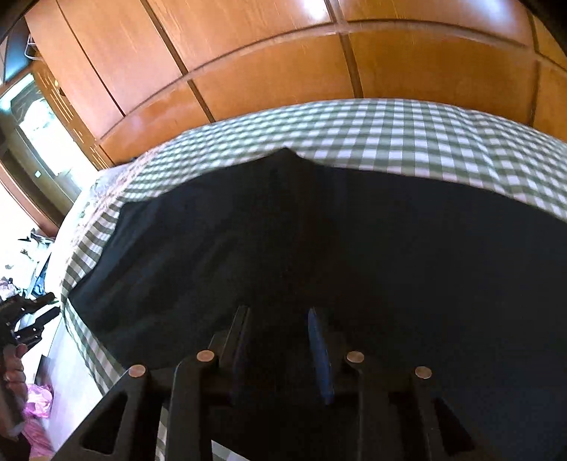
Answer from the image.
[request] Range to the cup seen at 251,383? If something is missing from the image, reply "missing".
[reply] missing
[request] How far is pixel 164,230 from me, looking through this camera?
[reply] Around 247 mm.
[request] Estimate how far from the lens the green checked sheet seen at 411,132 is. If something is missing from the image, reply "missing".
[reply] Around 235 mm.
